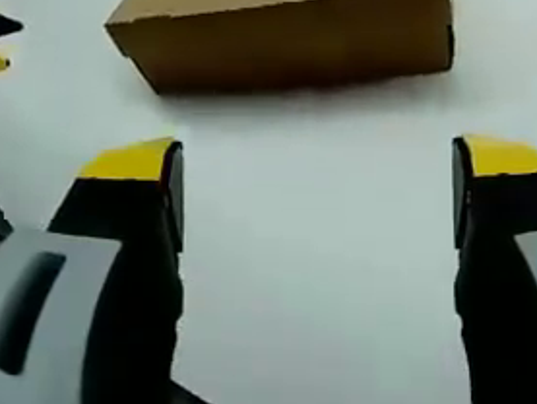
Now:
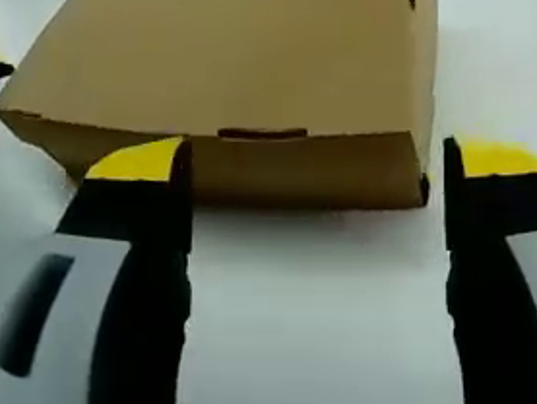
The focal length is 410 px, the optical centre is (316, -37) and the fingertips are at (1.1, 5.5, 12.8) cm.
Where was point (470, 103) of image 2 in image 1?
[479, 50]
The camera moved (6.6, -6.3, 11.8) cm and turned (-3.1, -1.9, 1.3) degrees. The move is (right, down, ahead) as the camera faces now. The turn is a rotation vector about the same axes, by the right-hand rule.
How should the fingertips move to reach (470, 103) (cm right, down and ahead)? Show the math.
In image 1: (479, 50)
Lens distortion: too large to triangulate
Depth by eye ≈ 23.2 cm
Right of the camera ≈ 9.6 cm
Down from the camera ≈ 8.8 cm
Offset = (right, down, depth) − fingertips = (9.6, 8.8, 23.2) − (1.1, 5.5, 12.8) = (8.5, 3.3, 10.4) cm
Is that point where the fingertips would close? no
